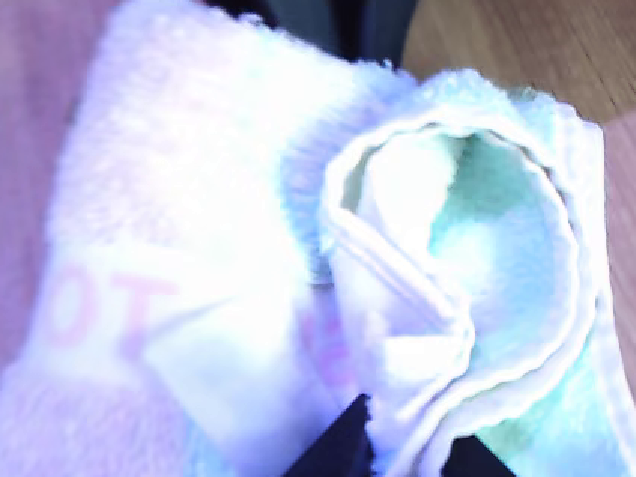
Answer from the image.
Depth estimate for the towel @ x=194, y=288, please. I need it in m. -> Somewhere near 0.129 meters.
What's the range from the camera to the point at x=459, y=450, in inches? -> 4.0 inches or so.
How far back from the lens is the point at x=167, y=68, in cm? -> Estimated at 14.0 centimeters.
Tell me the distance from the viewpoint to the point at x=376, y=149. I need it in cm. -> Roughly 13.2 centimeters.
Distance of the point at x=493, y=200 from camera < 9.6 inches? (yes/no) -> yes
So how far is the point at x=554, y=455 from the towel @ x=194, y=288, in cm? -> Roughly 7.9 centimeters in a straight line.
